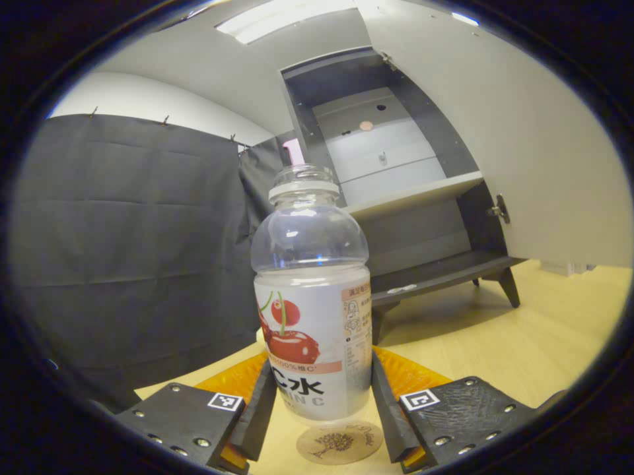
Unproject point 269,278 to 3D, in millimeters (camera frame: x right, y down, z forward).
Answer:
(-22, 21, 94)

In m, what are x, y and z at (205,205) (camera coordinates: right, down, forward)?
(-0.606, -0.199, 1.020)

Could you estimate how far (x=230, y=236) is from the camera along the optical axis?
3.496 feet

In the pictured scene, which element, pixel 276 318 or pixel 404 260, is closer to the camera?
pixel 276 318

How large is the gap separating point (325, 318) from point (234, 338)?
0.986m

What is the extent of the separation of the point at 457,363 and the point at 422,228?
1.516 feet

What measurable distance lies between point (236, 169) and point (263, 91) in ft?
4.954

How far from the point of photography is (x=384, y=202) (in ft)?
1.281

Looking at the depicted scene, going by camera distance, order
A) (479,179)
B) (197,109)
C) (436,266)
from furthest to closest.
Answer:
(197,109)
(436,266)
(479,179)

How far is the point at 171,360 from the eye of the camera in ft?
1.905

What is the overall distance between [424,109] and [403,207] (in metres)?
0.371

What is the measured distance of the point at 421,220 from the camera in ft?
1.951

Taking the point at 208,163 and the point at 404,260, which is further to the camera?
the point at 208,163

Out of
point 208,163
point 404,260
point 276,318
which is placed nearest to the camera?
point 276,318

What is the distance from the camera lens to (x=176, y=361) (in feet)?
1.949

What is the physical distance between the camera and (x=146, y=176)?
783 mm

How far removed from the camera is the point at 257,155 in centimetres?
135.5

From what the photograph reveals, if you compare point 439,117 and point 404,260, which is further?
point 404,260

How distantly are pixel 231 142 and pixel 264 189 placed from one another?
61.8 centimetres

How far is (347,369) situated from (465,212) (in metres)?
0.617

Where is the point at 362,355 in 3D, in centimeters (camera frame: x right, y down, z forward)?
(2.4, 6.9, 9.1)

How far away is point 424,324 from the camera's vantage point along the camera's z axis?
420mm

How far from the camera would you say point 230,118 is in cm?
191.8
